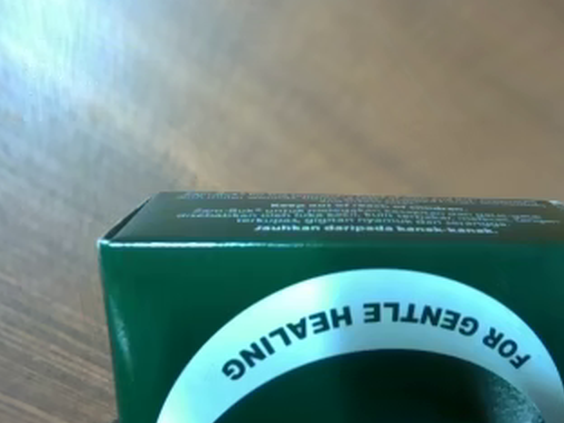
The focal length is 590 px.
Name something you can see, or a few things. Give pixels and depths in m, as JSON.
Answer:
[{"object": "green Zam-Buk box", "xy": [366, 344], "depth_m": 0.069}]

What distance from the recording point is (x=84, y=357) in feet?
0.72

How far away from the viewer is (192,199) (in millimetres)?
87

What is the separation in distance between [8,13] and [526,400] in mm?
211

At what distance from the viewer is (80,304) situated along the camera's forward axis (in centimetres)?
21.9

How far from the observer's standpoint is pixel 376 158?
22.6cm

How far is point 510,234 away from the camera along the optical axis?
0.07 meters

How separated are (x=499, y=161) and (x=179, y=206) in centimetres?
18.1

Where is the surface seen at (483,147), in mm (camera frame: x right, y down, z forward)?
(82, -26, 230)

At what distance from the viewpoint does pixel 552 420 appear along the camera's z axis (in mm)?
72

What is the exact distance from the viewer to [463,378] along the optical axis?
70 mm

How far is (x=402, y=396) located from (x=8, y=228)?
0.598ft

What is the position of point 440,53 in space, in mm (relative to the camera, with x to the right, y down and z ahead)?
(63, -63, 228)

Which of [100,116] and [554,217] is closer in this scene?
[554,217]

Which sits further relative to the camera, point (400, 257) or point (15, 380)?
point (15, 380)

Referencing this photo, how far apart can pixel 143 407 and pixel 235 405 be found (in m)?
0.01

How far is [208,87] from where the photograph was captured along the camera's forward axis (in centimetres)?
22.1
